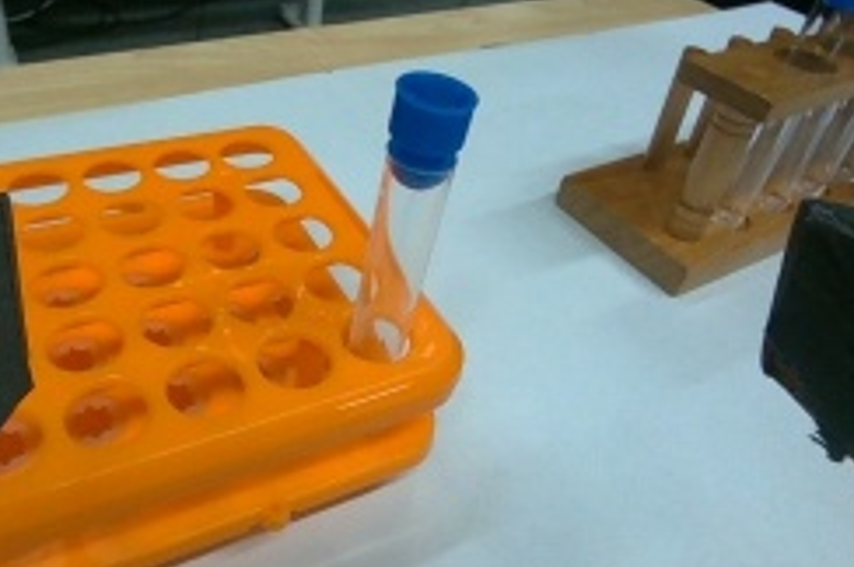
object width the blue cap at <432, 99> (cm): 1.6
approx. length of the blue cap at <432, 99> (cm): 2.3
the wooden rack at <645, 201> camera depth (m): 0.318
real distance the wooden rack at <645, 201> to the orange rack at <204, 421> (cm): 22.6
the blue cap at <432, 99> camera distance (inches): 5.8
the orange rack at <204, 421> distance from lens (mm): 167
